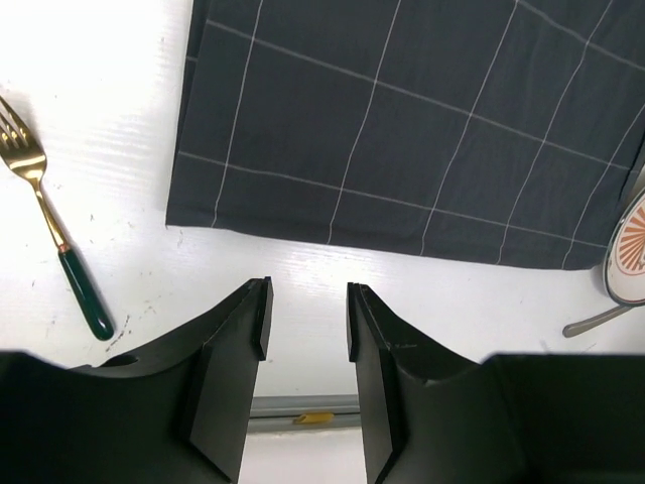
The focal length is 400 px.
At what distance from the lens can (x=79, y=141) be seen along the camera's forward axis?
26.4 cm

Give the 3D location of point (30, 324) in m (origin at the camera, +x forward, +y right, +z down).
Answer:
(0.304, -0.226, 0.061)

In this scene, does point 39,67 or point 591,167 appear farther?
point 591,167

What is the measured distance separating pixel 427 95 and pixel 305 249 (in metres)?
0.165

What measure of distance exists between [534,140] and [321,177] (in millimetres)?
217

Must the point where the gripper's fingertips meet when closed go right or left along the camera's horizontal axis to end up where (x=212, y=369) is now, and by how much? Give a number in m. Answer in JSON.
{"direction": "left", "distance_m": 0.017}

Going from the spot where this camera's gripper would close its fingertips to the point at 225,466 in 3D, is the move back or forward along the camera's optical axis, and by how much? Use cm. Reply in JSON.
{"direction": "back", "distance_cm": 5.4}

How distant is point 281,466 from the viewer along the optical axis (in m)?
0.452

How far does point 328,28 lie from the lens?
28.1 cm

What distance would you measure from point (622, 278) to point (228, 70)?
0.538 meters

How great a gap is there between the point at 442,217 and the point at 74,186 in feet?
1.011

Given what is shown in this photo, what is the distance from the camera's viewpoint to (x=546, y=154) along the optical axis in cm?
39.1

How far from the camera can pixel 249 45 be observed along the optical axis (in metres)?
0.269

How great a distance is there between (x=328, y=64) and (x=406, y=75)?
0.216 feet

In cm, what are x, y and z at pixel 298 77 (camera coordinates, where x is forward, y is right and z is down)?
(28.9, -1.7, -12.3)

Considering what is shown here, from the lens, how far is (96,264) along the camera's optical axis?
11.84 inches

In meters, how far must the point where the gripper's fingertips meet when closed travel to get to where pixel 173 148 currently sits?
0.190

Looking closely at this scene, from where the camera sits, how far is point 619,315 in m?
0.550

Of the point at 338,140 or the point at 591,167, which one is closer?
the point at 338,140

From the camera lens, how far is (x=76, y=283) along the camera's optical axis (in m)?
0.295

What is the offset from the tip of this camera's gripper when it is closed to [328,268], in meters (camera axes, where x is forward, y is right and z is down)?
(0.219, 0.011, 0.005)

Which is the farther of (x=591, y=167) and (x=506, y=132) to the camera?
(x=591, y=167)

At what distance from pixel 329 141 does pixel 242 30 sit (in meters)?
0.100

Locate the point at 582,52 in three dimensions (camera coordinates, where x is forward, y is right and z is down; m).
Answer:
(0.354, 0.235, -0.174)

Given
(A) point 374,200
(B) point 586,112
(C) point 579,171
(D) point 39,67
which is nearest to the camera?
(D) point 39,67

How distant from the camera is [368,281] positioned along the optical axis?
389 millimetres

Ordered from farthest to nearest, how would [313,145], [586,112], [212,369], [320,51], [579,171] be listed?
[579,171], [586,112], [313,145], [320,51], [212,369]
